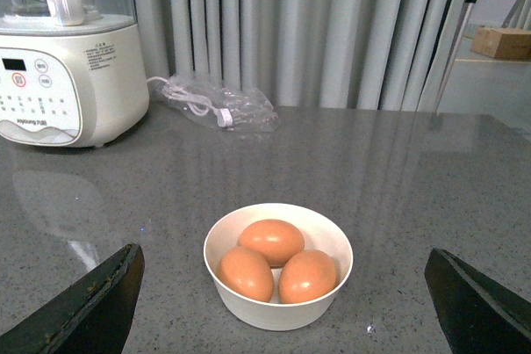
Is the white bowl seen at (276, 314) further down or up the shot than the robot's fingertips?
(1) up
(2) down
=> (2) down
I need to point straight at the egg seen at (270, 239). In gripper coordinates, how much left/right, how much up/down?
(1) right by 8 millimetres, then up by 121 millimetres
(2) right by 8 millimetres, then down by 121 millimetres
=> (2) right by 8 millimetres, then down by 121 millimetres
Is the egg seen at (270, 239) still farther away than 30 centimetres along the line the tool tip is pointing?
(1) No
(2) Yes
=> (1) No
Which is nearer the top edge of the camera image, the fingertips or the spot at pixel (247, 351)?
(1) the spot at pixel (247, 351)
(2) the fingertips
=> (2) the fingertips
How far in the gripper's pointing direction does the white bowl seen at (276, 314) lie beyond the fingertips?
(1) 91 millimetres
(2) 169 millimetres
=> (1) 91 millimetres
